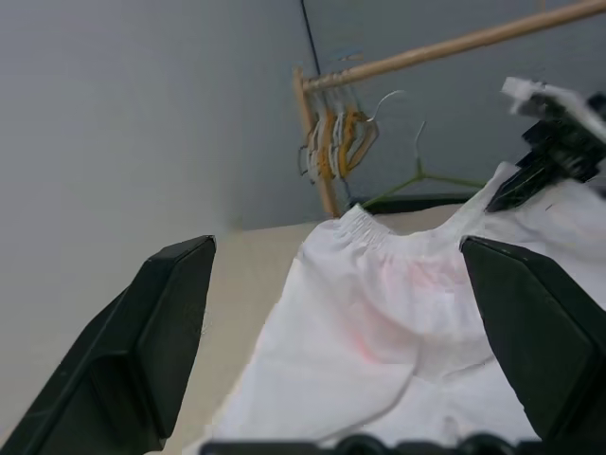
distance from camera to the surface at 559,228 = 325mm
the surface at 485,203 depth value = 354mm
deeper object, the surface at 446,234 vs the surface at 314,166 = The surface at 314,166
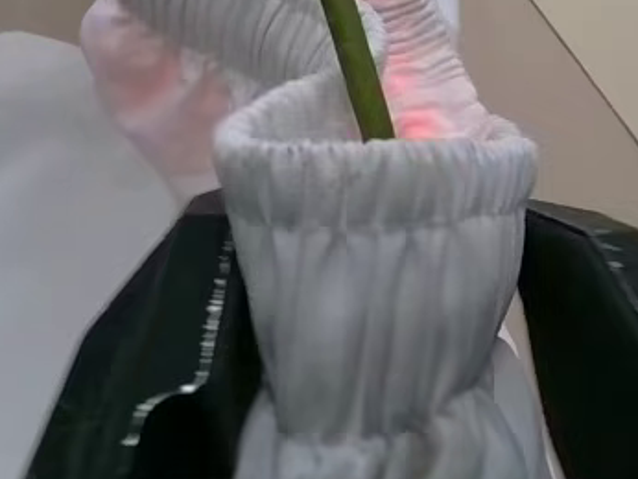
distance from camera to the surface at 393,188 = 63mm
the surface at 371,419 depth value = 69mm
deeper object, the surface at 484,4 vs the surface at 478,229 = The surface at 484,4
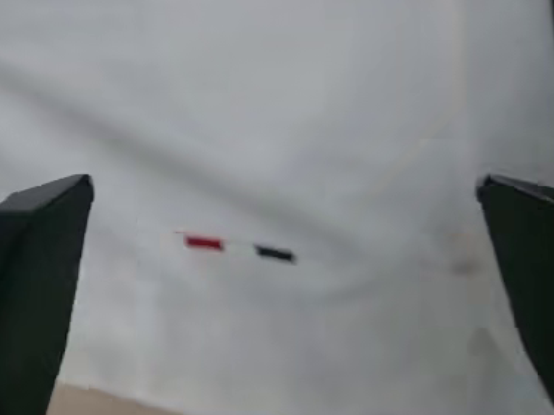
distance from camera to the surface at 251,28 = 204mm
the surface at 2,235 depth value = 73mm
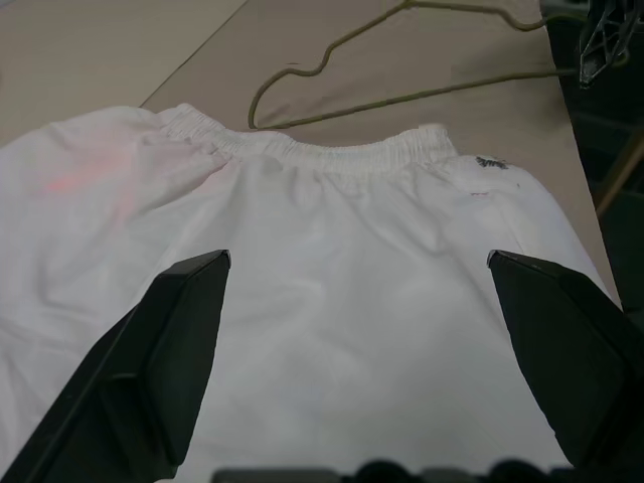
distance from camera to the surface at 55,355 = 199mm
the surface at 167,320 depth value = 68mm
